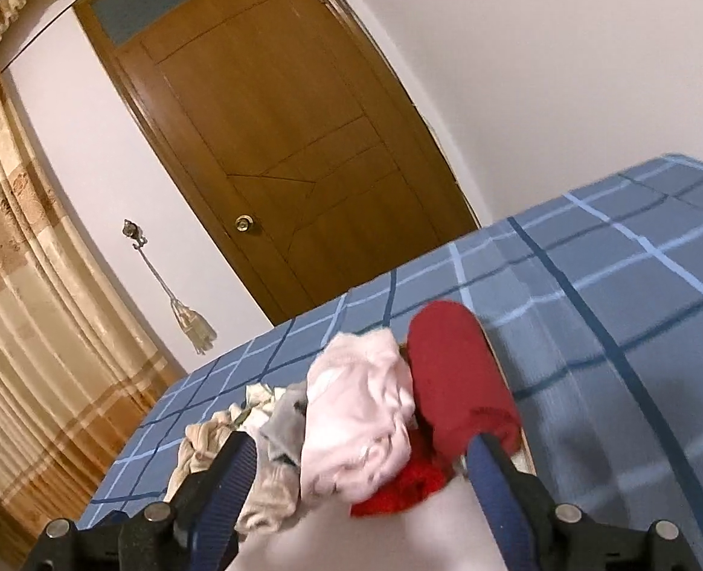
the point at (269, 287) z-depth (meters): 1.4
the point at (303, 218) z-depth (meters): 1.4
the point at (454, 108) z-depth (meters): 1.2
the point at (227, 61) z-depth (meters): 1.2
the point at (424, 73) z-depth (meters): 1.2
